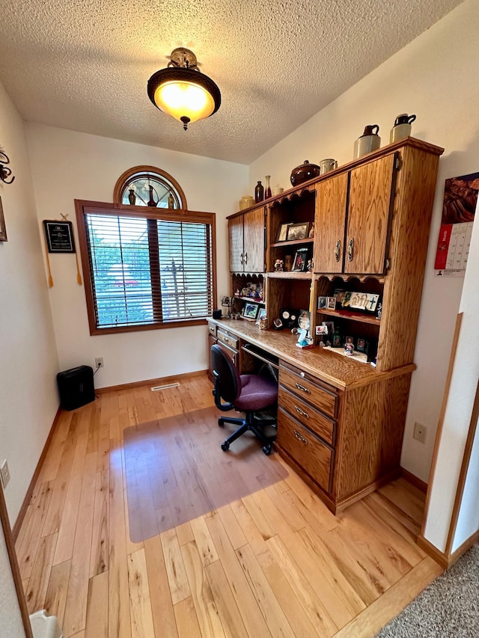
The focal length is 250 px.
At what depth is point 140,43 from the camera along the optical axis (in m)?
1.57

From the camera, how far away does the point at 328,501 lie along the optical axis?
5.16 ft

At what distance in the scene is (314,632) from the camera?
105cm

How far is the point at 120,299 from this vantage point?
3.01m

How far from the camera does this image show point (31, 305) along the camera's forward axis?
210 centimetres

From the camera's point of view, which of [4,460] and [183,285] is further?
[183,285]

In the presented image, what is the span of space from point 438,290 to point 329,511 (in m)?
1.50

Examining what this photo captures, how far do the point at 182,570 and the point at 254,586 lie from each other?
355mm

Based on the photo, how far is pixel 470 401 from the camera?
115 cm

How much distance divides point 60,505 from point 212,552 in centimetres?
103

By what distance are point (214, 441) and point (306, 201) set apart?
2351mm

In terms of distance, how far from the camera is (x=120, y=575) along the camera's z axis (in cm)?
124

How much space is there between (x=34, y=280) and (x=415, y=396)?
315 centimetres

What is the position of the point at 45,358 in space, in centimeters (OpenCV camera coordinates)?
(-177, 36, 232)

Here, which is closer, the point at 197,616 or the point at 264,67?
the point at 197,616

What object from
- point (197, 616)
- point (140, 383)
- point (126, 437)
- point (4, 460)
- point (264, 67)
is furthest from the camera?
point (140, 383)

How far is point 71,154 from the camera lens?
8.46ft

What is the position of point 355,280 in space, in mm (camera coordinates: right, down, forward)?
(910, -306, 2000)

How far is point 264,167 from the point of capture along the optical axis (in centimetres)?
309

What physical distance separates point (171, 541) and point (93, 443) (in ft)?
3.98

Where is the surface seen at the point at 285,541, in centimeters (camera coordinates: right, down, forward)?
(25, 122, 140)

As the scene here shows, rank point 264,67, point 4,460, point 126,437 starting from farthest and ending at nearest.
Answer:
point 126,437 > point 264,67 > point 4,460

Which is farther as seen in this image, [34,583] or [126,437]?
[126,437]
